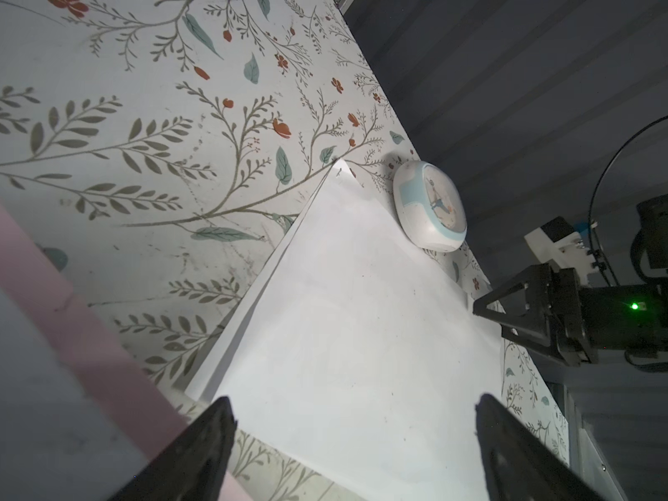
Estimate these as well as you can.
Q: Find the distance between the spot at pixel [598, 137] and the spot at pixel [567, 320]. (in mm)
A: 233 millimetres
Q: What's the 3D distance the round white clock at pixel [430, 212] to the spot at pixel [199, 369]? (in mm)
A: 226 millimetres
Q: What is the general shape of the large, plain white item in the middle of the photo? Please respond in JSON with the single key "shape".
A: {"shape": "rectangle"}
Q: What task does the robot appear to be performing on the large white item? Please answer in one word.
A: Folding
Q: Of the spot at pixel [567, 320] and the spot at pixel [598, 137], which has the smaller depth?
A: the spot at pixel [567, 320]
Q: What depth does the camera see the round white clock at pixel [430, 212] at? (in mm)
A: 274 millimetres
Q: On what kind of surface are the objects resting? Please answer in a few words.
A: A cloth or covering with a botanical print
